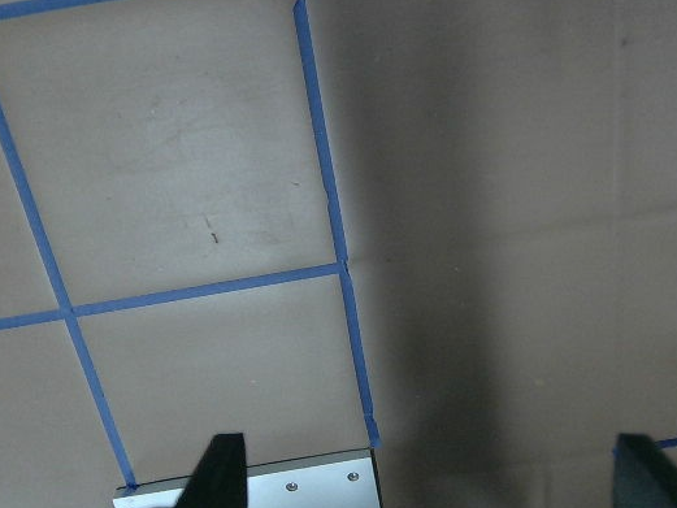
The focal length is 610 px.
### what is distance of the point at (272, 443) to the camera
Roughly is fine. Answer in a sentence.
The point at (272, 443) is at a depth of 580 mm.

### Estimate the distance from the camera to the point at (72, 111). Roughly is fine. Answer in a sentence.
The camera sees the point at (72, 111) at a depth of 467 mm.

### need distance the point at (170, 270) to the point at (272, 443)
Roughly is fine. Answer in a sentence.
The segment joining the point at (170, 270) and the point at (272, 443) has a length of 193 mm.

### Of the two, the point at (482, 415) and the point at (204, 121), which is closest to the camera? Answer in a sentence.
Depth-wise, of the point at (482, 415) and the point at (204, 121), the nearer is the point at (204, 121).

